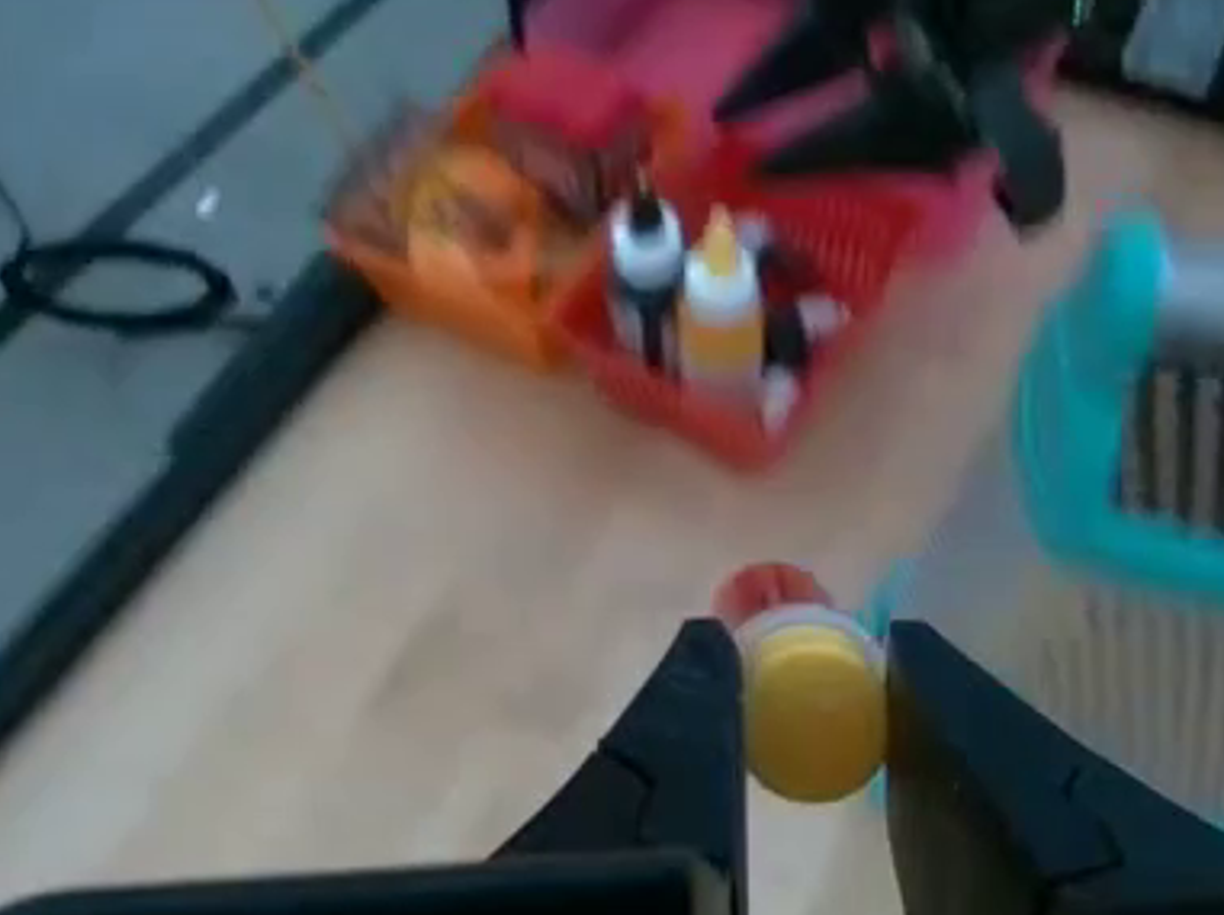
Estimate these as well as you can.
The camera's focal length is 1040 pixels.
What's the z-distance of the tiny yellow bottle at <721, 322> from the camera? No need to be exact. 0.40 metres.
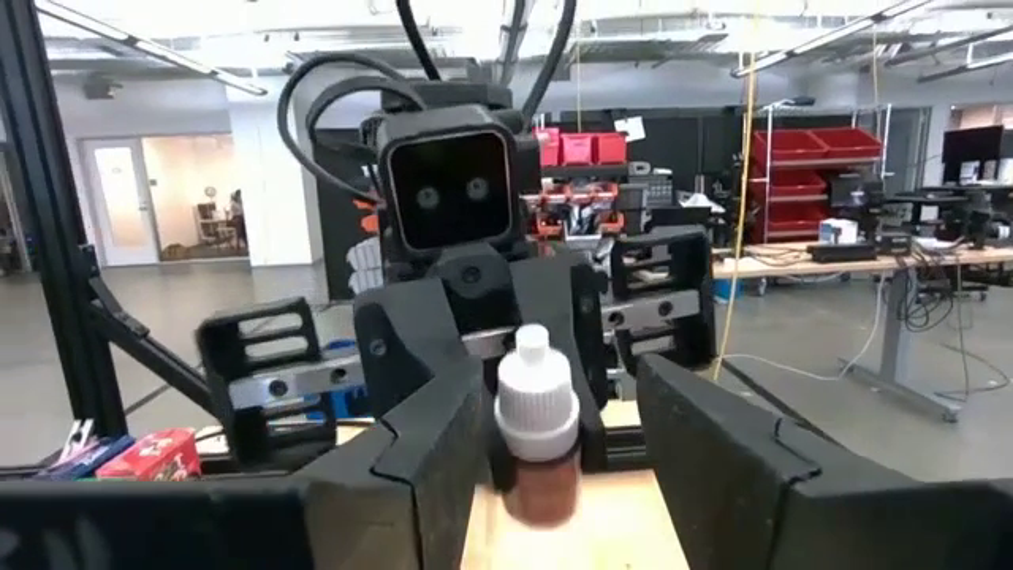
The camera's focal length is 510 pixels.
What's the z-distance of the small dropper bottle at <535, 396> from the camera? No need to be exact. 0.10 metres.
